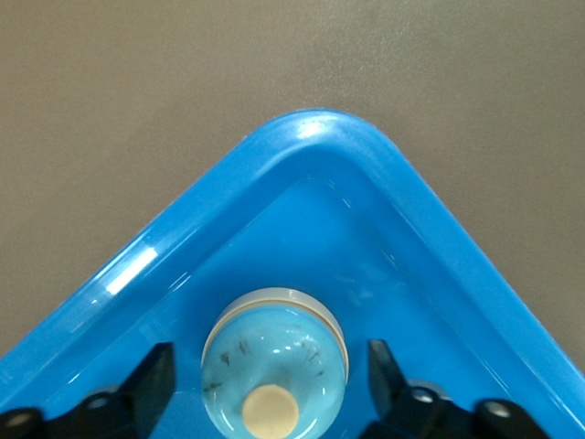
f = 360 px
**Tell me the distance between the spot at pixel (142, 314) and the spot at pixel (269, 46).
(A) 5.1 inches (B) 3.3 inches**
A

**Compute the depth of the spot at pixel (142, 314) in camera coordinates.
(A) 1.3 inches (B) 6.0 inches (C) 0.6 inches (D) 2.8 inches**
B

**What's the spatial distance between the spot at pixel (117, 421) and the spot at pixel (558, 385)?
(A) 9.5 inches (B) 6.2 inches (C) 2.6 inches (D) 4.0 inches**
B

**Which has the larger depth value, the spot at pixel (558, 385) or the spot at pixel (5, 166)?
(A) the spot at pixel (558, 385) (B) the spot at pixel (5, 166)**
B

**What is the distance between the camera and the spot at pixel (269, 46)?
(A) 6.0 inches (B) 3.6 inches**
A

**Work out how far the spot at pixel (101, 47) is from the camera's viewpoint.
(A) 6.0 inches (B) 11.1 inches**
A

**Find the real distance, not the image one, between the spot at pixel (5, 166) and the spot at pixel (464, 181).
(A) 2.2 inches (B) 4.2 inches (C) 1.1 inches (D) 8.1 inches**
D

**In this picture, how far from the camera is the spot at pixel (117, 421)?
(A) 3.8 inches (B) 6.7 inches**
A

